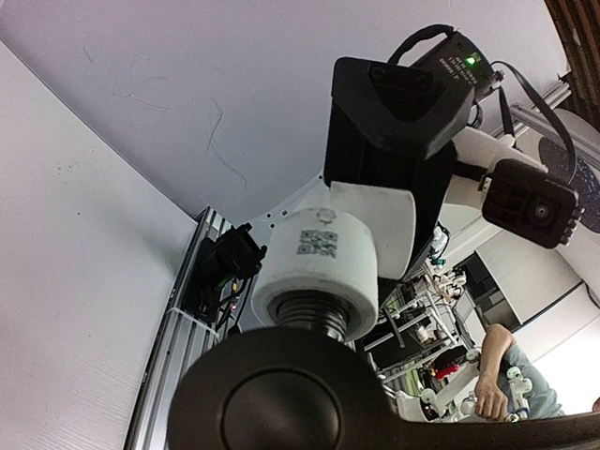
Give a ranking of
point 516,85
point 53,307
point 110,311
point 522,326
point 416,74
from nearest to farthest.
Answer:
point 416,74
point 53,307
point 110,311
point 516,85
point 522,326

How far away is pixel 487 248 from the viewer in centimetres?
486.7

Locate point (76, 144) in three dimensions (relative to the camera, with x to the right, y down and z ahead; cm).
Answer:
(-42.2, -14.6, 51.6)

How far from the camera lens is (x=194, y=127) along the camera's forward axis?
621mm

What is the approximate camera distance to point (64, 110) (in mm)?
528

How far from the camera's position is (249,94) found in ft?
1.931

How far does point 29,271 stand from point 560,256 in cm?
563.4

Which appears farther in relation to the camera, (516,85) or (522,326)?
(522,326)

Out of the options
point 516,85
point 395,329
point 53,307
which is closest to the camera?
point 53,307

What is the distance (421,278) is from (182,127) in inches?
112.60

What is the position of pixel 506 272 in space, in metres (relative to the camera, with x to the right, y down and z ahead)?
(3.489, 0.860, 4.340)

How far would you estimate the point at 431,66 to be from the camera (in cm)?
19.5

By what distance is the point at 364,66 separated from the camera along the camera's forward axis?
124mm

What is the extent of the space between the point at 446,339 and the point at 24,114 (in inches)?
112.47

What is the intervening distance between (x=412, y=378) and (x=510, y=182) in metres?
3.780

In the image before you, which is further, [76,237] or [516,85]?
[516,85]

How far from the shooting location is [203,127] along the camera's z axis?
62.3 cm

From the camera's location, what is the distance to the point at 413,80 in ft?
0.406

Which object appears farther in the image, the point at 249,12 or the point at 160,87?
the point at 160,87

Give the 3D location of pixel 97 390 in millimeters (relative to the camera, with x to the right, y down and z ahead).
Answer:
(-248, 218, 314)

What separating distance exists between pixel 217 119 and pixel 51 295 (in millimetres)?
448

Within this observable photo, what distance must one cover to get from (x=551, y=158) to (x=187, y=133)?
327.2 centimetres

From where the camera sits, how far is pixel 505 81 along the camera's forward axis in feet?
1.791
